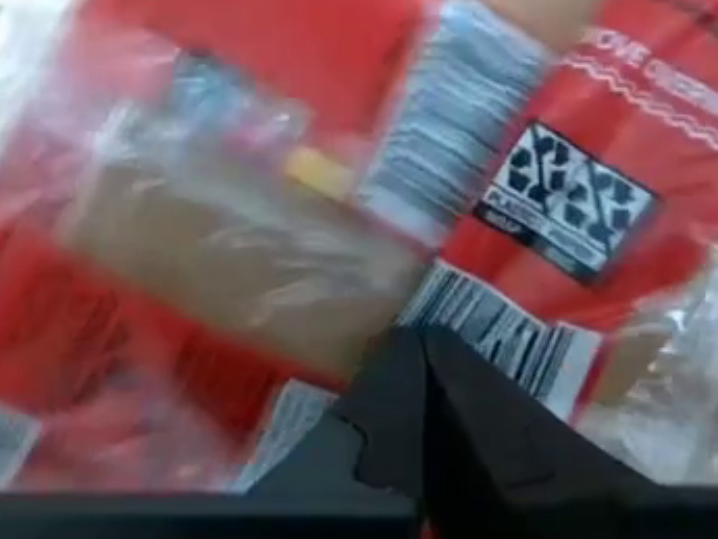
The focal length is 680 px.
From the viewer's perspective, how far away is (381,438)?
69 mm

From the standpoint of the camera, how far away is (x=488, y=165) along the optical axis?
106mm

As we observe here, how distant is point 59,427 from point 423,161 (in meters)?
0.068

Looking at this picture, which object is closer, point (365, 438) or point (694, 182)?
point (365, 438)

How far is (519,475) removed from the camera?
0.204 feet

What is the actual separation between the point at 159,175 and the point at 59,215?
1.5 centimetres

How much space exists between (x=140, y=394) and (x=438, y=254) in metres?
0.050

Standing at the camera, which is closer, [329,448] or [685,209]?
[329,448]

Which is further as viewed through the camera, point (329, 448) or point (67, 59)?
point (67, 59)

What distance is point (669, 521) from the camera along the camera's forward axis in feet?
0.119

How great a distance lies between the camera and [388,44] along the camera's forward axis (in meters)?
0.102

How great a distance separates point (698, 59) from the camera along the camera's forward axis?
0.108 m

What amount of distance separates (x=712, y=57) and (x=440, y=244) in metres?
0.055

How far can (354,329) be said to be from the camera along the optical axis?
0.352ft

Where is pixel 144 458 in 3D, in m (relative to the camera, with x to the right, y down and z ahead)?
(-0.033, 0.029, 0.103)

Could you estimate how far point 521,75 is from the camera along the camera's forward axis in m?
0.106

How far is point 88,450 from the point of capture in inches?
3.98

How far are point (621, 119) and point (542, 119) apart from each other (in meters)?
0.013

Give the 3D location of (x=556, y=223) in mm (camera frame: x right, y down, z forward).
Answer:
(31, -7, 105)

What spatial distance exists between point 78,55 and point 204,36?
0.061 ft

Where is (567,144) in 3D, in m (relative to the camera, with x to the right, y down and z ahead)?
(0.033, -0.020, 0.105)
